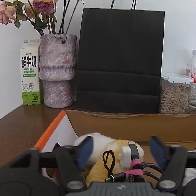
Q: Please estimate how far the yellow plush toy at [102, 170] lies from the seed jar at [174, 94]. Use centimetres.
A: around 38.2 centimetres
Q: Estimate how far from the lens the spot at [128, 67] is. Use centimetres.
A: around 45.5 centimetres
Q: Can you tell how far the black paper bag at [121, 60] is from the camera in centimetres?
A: around 45.4 centimetres
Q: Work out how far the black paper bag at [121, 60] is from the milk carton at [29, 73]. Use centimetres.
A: around 32.2 centimetres
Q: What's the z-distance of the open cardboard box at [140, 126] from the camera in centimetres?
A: around 30.6 centimetres
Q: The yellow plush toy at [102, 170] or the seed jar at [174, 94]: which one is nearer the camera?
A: the yellow plush toy
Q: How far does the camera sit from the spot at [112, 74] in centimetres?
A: around 46.8 centimetres
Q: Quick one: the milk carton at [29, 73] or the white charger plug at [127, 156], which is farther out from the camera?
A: the milk carton
